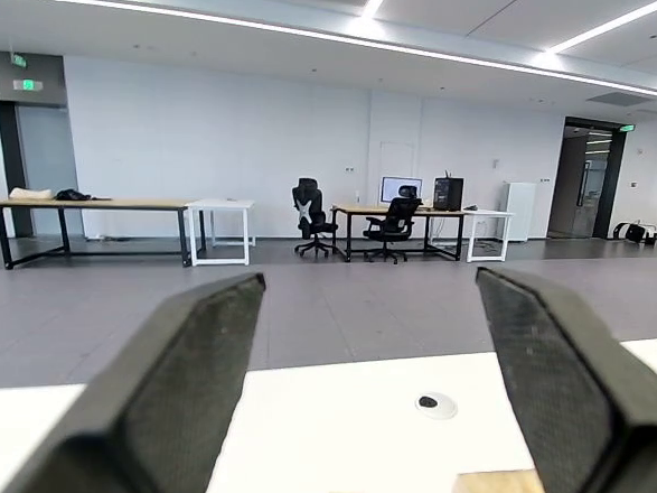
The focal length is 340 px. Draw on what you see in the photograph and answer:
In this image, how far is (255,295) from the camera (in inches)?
3.78

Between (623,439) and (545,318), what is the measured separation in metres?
0.02

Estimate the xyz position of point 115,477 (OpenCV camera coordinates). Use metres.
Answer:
(-0.030, 0.033, 0.049)

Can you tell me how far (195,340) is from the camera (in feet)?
0.22

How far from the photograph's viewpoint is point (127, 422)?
1.92 inches

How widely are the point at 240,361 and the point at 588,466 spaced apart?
0.240 ft

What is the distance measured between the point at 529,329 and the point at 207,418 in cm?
6.8

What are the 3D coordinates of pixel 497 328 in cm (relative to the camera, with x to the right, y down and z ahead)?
(4.3, 2.1, 8.3)

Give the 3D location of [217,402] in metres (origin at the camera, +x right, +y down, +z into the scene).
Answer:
(-0.024, 0.034, 0.073)

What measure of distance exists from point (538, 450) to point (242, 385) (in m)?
0.07

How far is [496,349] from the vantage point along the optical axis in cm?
8.5

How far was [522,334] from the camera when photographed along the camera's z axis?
70 mm

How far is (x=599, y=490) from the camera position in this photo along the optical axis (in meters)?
0.05

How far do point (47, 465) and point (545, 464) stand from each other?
8.1 centimetres

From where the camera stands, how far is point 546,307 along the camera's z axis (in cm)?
6.2

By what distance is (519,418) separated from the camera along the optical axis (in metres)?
0.07

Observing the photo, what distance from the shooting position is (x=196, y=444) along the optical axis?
65 mm
